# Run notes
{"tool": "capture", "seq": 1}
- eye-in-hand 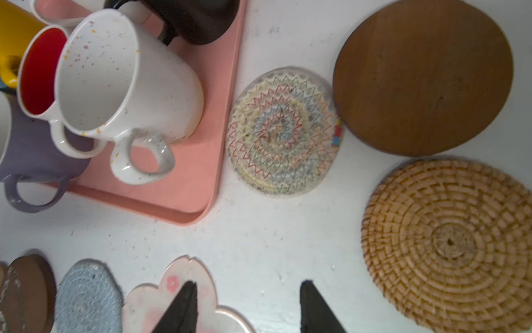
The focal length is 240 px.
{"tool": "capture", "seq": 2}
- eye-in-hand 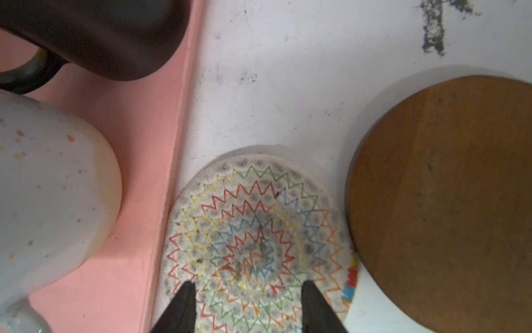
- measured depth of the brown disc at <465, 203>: 11.7 centimetres
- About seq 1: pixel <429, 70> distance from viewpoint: 17.7 centimetres
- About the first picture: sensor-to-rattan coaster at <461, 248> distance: 17.0 centimetres
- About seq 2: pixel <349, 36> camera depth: 13.2 centimetres
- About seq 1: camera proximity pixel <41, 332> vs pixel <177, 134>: pixel <177, 134>
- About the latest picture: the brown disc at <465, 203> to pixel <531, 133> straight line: 3.9 centimetres
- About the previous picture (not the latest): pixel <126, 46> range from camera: 19.9 centimetres
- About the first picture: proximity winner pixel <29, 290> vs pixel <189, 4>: pixel <189, 4>
